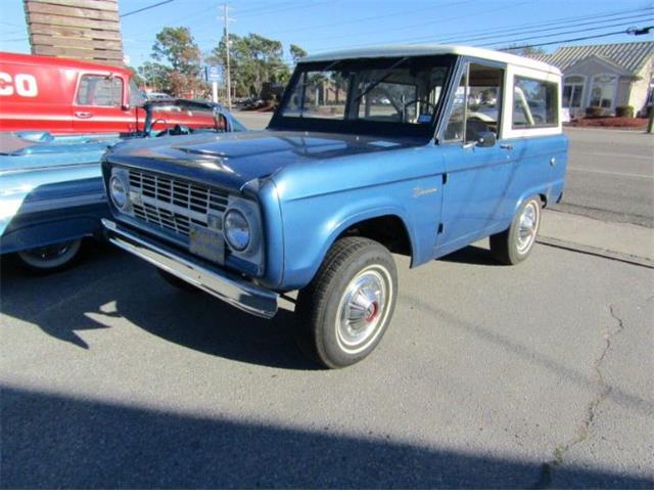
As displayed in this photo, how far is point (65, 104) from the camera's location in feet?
24.3

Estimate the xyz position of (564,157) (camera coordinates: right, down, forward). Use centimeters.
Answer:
(255, -95, 504)

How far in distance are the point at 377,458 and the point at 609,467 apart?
1.12 m

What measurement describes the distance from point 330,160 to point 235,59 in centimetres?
8103

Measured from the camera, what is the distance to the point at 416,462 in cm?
225

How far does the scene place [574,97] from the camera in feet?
127

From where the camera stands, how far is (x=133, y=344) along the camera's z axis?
126 inches

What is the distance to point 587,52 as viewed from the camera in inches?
1604

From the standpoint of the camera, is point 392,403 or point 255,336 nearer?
point 392,403

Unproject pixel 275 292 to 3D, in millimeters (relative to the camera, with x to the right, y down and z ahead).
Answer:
(-274, 247, 2500)

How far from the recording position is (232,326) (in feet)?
11.4

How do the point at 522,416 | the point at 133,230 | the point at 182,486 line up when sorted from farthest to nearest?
1. the point at 133,230
2. the point at 522,416
3. the point at 182,486

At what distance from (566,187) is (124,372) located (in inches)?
338

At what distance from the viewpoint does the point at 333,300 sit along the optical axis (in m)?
2.69

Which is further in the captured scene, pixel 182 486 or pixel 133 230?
pixel 133 230

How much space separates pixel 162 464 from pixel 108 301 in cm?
199

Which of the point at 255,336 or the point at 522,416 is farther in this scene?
the point at 255,336

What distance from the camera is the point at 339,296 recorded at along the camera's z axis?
2711 mm

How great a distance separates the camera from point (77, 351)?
3.11m

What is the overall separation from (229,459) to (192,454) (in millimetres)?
184

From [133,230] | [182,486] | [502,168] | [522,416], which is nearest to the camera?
[182,486]

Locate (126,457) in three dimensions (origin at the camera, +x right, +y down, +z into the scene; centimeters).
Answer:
(-95, 101, 223)

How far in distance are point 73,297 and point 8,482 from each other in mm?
2005
